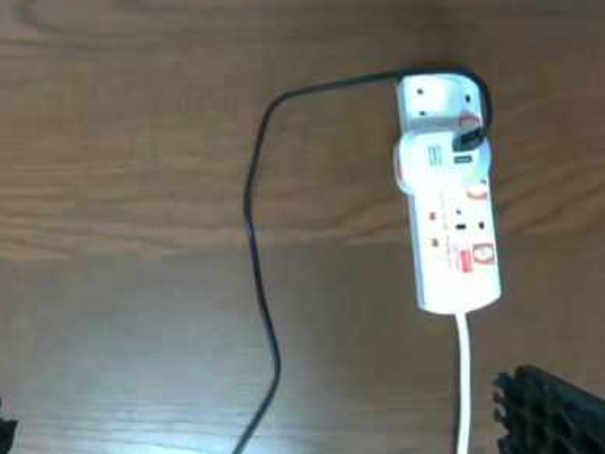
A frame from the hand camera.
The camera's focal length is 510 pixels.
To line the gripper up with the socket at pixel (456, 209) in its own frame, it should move 19 centimeters right and 8 centimeters down.
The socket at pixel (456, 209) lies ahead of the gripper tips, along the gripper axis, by 33 centimeters.
